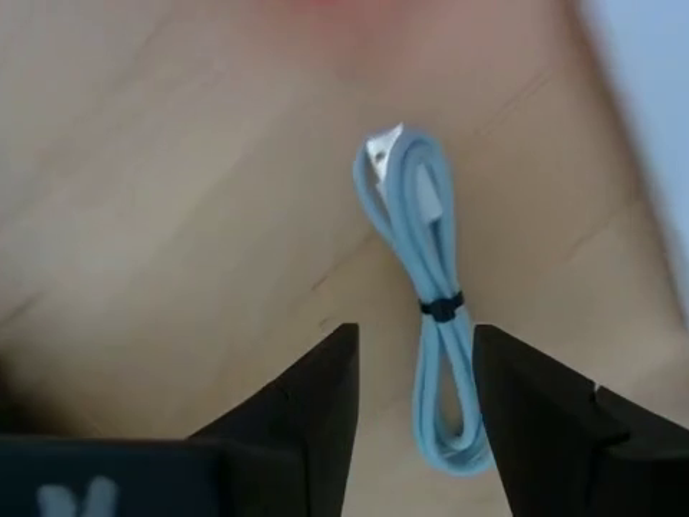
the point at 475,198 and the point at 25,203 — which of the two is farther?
the point at 25,203

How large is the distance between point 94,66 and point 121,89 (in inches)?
0.46

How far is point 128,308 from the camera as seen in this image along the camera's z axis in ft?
0.555

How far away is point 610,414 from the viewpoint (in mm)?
62

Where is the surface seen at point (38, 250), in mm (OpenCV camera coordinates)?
(-111, -3, 170)

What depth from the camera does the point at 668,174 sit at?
0.123 m

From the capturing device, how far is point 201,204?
15.9cm

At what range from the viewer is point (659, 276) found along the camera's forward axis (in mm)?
140

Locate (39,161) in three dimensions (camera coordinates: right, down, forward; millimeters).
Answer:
(-106, -34, 165)

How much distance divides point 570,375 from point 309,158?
104mm

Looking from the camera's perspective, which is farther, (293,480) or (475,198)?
(475,198)

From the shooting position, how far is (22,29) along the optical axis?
0.158m

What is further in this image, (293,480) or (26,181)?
(26,181)

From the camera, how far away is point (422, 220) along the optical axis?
13.5 cm

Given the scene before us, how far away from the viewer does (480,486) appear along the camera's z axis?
16.0 centimetres

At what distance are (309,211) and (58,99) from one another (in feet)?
0.309

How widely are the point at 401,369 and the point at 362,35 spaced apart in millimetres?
108

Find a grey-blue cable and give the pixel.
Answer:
(428, 287)
